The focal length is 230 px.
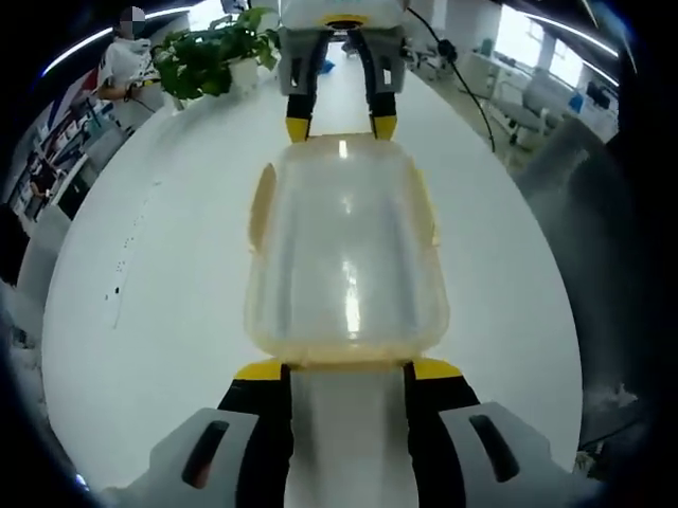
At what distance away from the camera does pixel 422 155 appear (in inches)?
11.15

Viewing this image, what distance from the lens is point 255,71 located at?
40.7 centimetres

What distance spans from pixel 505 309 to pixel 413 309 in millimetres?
101

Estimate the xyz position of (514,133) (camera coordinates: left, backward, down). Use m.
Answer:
(-1.467, -1.330, -1.038)

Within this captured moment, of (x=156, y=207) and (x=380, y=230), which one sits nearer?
(x=380, y=230)

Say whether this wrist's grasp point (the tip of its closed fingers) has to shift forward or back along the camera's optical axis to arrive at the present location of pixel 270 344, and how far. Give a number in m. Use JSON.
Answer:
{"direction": "forward", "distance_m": 0.035}

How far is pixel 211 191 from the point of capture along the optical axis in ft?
0.853

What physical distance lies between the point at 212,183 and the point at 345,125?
228mm

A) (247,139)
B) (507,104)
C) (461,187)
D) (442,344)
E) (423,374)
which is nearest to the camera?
(423,374)

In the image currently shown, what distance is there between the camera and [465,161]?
281 mm

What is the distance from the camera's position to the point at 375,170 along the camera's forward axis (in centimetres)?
24.2

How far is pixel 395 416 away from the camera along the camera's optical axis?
13.3 centimetres

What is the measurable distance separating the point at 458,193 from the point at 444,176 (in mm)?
32

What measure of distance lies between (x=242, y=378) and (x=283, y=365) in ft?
0.069

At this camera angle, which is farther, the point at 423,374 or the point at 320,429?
the point at 320,429

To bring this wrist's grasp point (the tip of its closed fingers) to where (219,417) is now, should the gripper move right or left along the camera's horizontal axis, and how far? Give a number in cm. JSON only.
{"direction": "left", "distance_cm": 3.9}

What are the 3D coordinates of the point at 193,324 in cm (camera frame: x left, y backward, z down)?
(14.6, -17.2, 6.8)

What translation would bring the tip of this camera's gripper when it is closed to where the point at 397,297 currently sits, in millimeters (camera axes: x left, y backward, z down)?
(-45, -52, -14)

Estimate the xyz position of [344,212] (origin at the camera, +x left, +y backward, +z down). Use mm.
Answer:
(1, -223, -41)

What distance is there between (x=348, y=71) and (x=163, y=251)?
27.17 inches

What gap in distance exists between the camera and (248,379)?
3.04 inches

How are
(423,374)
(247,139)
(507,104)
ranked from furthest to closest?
(507,104) > (247,139) > (423,374)

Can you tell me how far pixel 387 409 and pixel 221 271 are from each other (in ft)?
0.636

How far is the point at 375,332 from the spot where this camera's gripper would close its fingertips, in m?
0.047

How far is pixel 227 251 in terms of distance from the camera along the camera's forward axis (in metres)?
0.211

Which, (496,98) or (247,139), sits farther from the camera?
(496,98)

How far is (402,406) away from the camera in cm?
13.7
